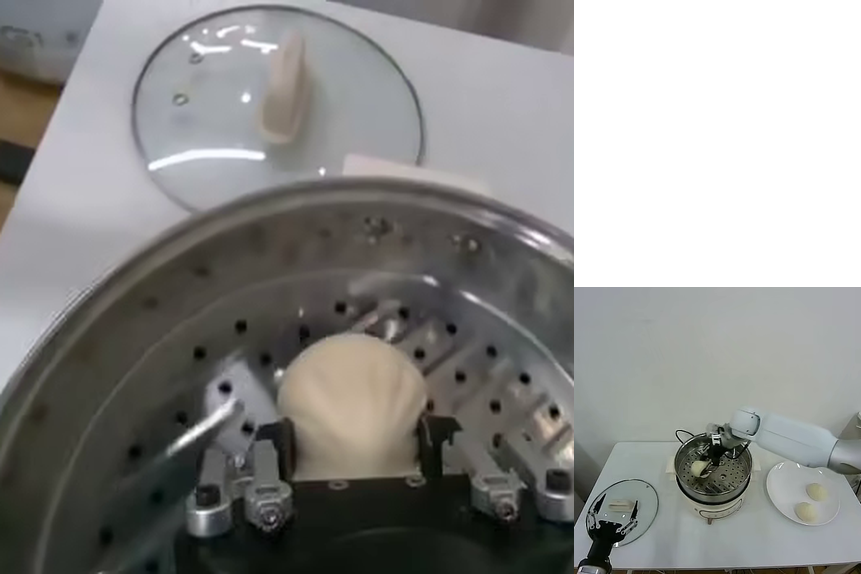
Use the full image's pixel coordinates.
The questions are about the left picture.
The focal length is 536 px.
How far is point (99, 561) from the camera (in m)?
0.223
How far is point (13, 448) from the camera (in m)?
0.186
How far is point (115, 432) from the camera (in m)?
0.236
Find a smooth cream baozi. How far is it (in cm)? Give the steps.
Location: (350, 404)
Endpoints: (279, 408), (427, 402)
Size in pixels = √((427 − 279)² + (408 − 402)²) = 148 px
Real size ≈ 6.7 cm
Depth = focal length × real size ÷ size in pixels = 536 × 6.7 ÷ 148 = 24.3 cm
